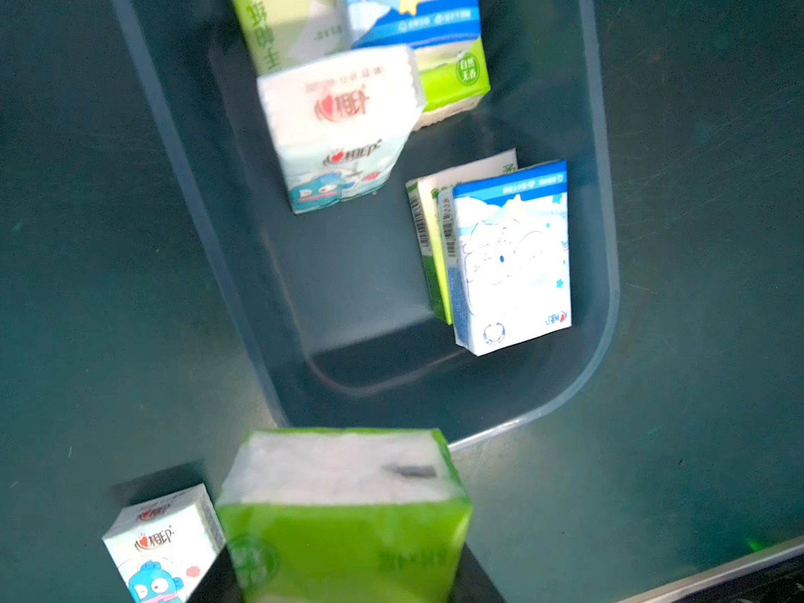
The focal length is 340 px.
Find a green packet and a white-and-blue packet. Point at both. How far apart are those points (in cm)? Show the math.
Green packet: pixel (455, 73), depth ≈ 16.1 cm
White-and-blue packet: pixel (509, 261), depth ≈ 15.6 cm
Offset in the image plane ≈ 8.8 cm
Depth offset = 16.1 - 15.6 = 0.5 cm
Total distance = √(offset in the image plane² + depth offset²) = √(8.8² + 0.5²) = 8.8 cm
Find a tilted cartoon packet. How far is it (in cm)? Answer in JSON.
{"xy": [340, 130], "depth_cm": 11.7}
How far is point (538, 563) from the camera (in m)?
0.27
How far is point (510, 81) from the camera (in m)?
0.17
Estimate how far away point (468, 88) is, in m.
0.17
